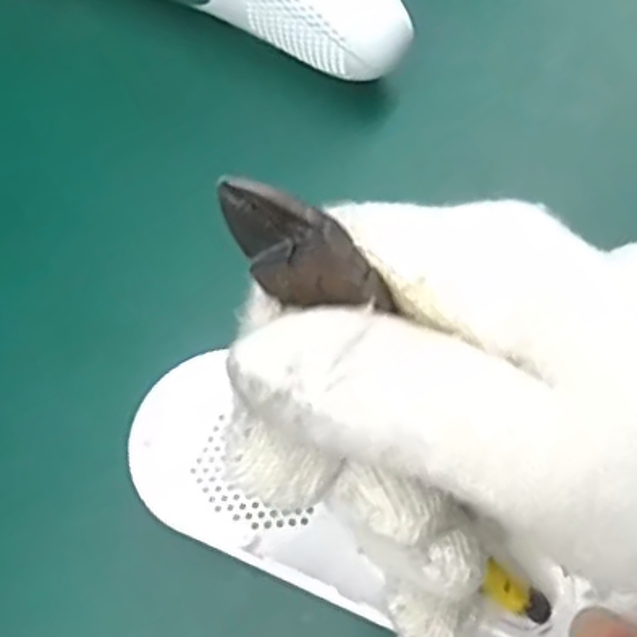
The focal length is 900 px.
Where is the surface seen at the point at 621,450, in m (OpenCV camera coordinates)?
(0.055, 0.024, 0.164)

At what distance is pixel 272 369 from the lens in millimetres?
167

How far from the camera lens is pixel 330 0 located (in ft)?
0.907

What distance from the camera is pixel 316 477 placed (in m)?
0.190

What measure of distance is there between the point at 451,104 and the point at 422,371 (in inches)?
6.74

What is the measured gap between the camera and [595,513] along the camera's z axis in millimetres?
165

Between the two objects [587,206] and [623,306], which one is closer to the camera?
[623,306]

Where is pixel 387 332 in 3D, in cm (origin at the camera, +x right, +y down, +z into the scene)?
(1.3, 0.3, 17.5)

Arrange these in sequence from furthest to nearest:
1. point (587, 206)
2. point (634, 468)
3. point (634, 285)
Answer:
point (587, 206) > point (634, 285) > point (634, 468)

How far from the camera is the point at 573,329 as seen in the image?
175mm

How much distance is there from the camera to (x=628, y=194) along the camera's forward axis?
0.990 feet

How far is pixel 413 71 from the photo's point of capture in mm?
322

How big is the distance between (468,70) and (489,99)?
14mm

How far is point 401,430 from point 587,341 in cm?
4.0

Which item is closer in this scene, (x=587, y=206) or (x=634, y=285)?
(x=634, y=285)

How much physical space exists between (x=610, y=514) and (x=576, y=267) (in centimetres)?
5.1

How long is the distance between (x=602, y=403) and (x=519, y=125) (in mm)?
169

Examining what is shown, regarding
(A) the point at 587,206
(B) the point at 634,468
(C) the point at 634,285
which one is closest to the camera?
(B) the point at 634,468

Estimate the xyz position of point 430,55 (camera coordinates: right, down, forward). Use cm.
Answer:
(4.1, -9.6, 32.1)

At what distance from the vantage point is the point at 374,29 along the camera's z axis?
0.923 feet

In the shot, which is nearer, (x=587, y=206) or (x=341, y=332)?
(x=341, y=332)

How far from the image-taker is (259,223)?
0.176m

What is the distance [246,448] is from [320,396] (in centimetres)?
2.6
